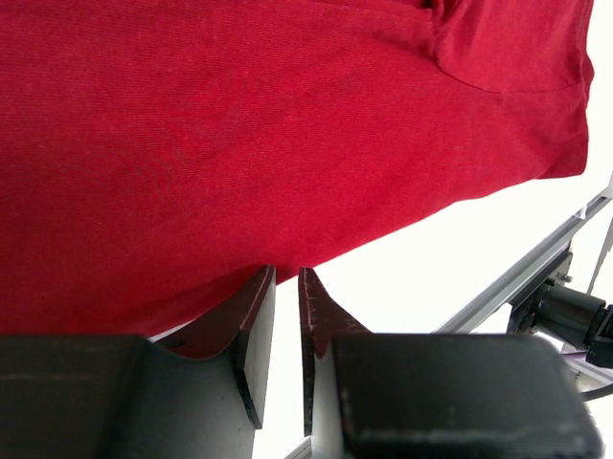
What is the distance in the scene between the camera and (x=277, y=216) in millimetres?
151

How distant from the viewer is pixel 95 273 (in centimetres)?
11.2

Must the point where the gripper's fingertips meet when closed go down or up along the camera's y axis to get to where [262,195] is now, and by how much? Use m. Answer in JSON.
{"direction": "up", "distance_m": 0.031}

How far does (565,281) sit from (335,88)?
52.5 cm

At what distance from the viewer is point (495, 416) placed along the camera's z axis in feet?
0.097

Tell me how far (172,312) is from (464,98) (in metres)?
0.195

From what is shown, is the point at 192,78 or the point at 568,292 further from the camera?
the point at 568,292

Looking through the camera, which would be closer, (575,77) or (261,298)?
(261,298)

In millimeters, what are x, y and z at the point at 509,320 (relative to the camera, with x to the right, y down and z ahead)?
(225, 94, 400)

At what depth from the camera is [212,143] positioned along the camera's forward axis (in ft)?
0.410

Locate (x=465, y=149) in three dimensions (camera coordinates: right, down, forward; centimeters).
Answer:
(10.2, -5.1, 22.9)

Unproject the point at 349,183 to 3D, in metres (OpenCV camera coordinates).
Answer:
(0.023, -0.023, 0.173)

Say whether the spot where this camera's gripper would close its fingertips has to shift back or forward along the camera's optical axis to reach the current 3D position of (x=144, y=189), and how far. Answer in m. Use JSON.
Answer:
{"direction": "back", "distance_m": 0.035}

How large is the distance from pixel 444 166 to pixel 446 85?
0.045 m

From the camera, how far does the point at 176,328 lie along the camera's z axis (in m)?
0.135

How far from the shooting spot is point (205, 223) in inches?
5.17

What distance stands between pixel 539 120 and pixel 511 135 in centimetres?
3.9

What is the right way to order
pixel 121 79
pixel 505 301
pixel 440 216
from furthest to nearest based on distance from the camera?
1. pixel 505 301
2. pixel 440 216
3. pixel 121 79

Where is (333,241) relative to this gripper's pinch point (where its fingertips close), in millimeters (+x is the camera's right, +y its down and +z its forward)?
(21, -13, 26)

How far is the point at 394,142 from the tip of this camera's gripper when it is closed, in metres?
0.089

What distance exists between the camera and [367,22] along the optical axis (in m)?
0.152

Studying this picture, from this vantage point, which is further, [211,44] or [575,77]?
[575,77]

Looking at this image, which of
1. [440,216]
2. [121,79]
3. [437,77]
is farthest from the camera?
[440,216]

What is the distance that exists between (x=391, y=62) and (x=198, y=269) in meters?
0.124

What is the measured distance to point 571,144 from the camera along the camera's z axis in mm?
316

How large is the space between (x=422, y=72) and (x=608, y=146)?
46.4 centimetres

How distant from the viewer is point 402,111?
0.185m
